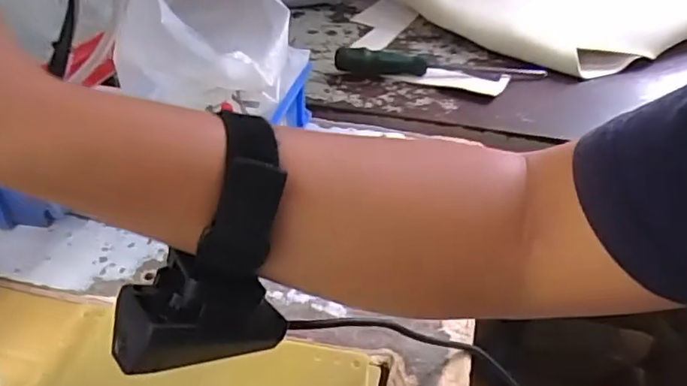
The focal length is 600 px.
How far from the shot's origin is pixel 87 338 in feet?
1.249

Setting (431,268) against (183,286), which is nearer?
(183,286)

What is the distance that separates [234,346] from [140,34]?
28.7 cm

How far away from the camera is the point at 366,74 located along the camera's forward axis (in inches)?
28.35

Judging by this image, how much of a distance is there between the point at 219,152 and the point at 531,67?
601 mm

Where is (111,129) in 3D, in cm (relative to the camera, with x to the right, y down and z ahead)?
(-8.2, -2.2, 21.0)

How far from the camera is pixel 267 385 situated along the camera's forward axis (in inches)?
13.92

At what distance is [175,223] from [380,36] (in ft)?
2.100

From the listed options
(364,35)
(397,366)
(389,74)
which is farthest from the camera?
(364,35)

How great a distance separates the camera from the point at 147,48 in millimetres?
444

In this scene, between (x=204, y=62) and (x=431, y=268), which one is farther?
(x=204, y=62)

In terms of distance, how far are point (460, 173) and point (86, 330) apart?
26.3 cm

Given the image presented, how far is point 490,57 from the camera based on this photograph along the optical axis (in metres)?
0.769

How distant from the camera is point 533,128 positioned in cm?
64.8

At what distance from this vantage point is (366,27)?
2.715 feet

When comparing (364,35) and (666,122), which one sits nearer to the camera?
(666,122)

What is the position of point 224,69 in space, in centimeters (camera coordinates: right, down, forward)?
(-8.7, -9.0, 43.3)

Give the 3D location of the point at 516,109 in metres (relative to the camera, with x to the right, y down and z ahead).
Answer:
(0.196, -0.095, 0.675)

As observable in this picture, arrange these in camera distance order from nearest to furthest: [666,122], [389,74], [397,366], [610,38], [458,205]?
[666,122] → [458,205] → [397,366] → [389,74] → [610,38]

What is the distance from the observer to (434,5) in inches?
35.02

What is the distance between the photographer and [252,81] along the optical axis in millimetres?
448

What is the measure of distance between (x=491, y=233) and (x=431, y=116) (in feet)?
1.331
